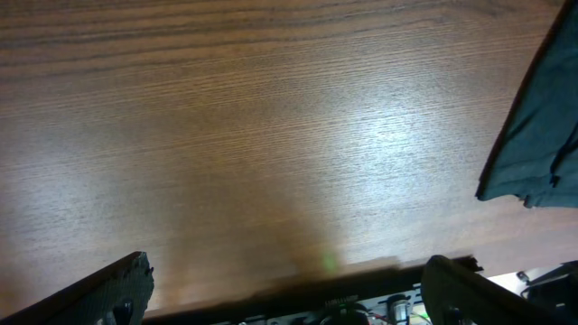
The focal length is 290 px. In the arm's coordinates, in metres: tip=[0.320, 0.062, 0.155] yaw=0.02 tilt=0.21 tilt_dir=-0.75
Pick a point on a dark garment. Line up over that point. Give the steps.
Dark garment: at (530, 171)
Where the gripper would land: (255, 93)
Error right in the image ≈ 0.291 m
Error up in the image ≈ -0.101 m
Image right, in the arm's axes = (cos(yaw), sin(yaw)) = (cos(0.02), sin(0.02)) = (1.000, 0.020)
Image up, in the arm's axes = (-sin(yaw), cos(yaw)) = (-0.020, 1.000)
Move = error right × image right + error up × image up = 0.291 × (1.000, 0.020) + (-0.101) × (-0.020, 1.000) = (0.293, -0.095) m
Target = tip + move = (0.320, 0.062) + (0.293, -0.095) = (0.613, -0.033) m
Distance to move = √(0.293² + (-0.095)²) = 0.308 m
Lined up to begin with (within 0.02 m)? 0.308 ≥ 0.02, so no
